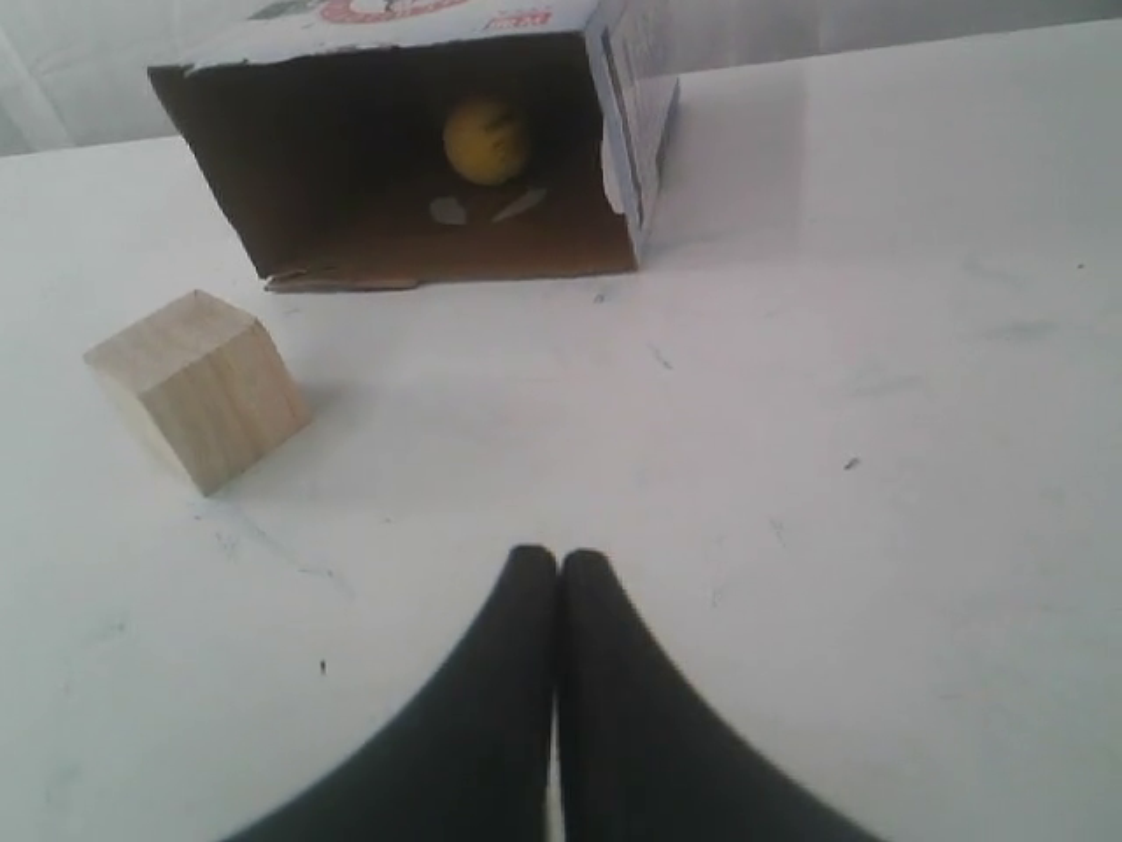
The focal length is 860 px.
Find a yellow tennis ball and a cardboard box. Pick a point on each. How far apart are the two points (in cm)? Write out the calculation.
Yellow tennis ball: pixel (484, 130), depth ~ 56.3 cm
Cardboard box: pixel (309, 113), depth ~ 57.4 cm
Difference across the image ~ 11.7 cm
Depth difference = 57.4 - 56.3 = 1.1 cm
Distance = sqrt(difference across the image**2 + depth difference**2) = sqrt(11.7**2 + 1.1**2) = 11.8 cm
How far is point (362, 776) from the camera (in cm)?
6.6
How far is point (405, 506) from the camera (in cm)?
36.3
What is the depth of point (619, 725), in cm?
7.5
